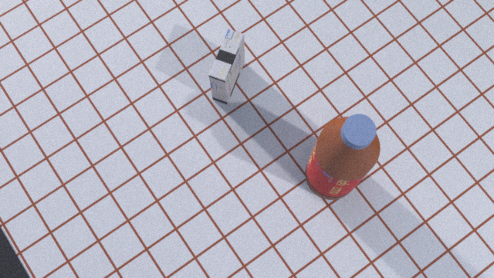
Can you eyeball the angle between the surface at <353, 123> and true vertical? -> 90 degrees.
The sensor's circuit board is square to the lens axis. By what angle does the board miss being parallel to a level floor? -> 16 degrees.
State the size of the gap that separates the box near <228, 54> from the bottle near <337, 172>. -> 4.9 inches.
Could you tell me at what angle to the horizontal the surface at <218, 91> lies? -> 90 degrees.
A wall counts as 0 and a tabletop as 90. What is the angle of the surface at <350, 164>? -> 27 degrees.
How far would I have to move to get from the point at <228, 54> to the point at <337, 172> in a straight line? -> 7.5 inches.
